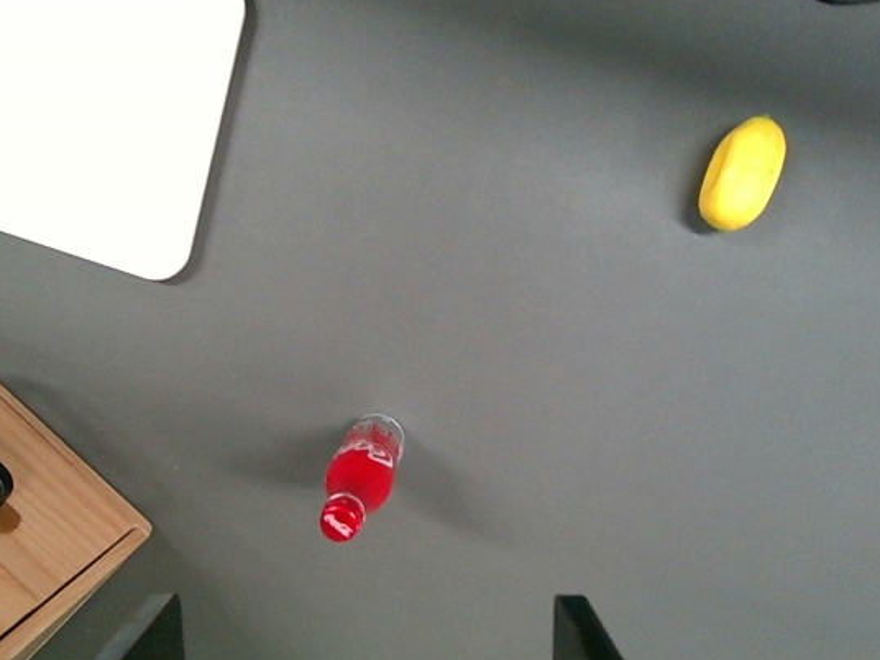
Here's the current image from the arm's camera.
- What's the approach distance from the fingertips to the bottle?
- 315 mm.
